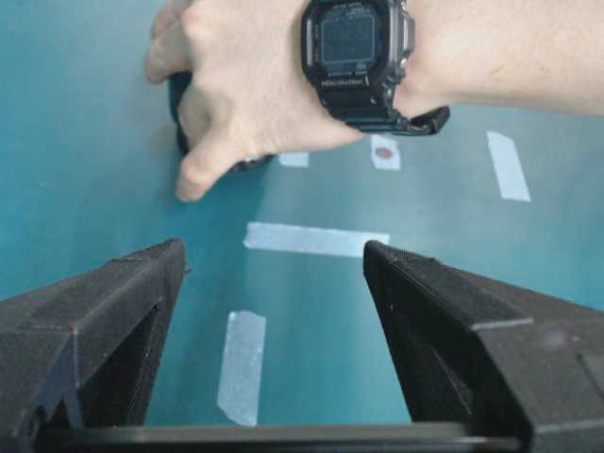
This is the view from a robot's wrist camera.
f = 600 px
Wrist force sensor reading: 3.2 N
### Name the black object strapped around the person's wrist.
a digital watch

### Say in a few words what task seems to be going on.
a person placing or picking up a dark object

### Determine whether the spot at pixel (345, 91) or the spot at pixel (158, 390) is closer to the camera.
The spot at pixel (345, 91)

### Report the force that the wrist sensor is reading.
3.2 N

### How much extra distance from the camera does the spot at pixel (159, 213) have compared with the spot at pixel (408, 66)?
Approximately 11.1 centimeters

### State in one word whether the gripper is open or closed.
open

